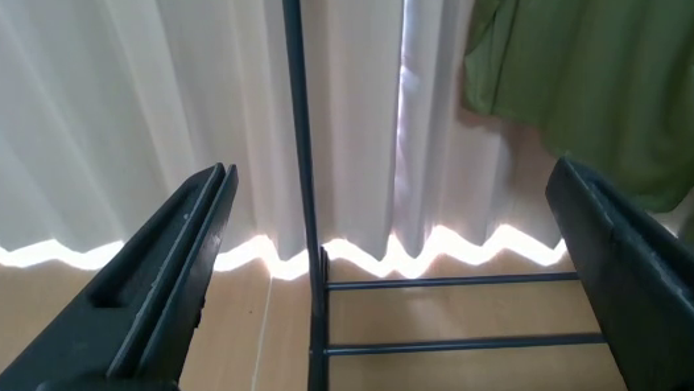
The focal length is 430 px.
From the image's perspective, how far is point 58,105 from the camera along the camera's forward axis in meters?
0.81

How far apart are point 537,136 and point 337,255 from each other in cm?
53.7

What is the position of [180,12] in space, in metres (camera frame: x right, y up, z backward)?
(-0.277, 0.303, -0.711)

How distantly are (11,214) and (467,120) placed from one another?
103.7cm

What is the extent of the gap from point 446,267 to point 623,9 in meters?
0.65

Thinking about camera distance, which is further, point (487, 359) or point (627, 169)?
point (487, 359)

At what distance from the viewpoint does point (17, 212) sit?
98.7 centimetres

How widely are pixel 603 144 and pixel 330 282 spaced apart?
639mm

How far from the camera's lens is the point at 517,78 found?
2.323 feet

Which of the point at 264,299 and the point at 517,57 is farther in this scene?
the point at 264,299

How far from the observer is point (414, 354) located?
861 mm

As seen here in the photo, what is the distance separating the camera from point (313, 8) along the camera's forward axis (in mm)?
727

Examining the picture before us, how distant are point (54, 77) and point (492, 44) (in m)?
0.78

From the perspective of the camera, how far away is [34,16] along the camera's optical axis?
716mm

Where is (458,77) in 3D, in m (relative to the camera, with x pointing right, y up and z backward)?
(0.206, 0.220, -0.790)

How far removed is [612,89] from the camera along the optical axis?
1.906ft

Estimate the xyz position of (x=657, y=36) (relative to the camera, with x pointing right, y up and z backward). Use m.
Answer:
(0.383, 0.196, -0.512)

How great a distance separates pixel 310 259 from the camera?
80.6cm

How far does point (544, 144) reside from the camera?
71.9 cm

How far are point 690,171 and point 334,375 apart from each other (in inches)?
26.63
